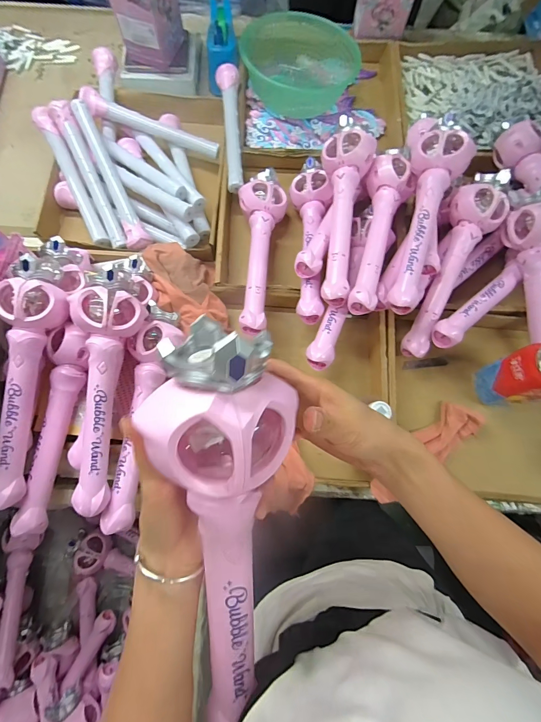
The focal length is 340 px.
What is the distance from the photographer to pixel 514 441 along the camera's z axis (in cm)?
62.5

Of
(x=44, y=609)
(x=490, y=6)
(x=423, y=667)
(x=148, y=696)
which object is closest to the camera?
(x=423, y=667)

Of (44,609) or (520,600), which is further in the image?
(44,609)

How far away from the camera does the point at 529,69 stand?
2.770 ft

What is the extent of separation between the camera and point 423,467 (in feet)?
0.919

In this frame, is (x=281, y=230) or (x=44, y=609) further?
(x=44, y=609)

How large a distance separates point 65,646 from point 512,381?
110.0 cm

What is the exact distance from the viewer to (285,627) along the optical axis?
1.201 feet

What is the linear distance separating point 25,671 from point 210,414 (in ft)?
3.247

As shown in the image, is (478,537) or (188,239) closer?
(478,537)

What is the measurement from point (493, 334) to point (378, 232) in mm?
334

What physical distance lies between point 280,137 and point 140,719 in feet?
3.179

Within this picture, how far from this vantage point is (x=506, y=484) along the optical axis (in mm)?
611

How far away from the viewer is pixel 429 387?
2.123 ft

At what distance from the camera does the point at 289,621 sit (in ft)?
1.216

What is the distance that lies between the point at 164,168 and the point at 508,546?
2.844ft

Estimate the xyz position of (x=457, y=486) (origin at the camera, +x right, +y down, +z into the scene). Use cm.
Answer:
(15.8, 10.5, 28.4)

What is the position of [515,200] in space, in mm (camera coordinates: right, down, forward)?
(446, -292, 614)

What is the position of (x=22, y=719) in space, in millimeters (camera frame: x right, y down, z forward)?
(-519, 750, 705)

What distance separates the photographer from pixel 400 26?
0.821m

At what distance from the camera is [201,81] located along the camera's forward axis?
0.865 m

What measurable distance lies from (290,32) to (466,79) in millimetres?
455

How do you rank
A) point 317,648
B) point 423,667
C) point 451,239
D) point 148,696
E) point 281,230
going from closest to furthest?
point 423,667
point 148,696
point 317,648
point 451,239
point 281,230
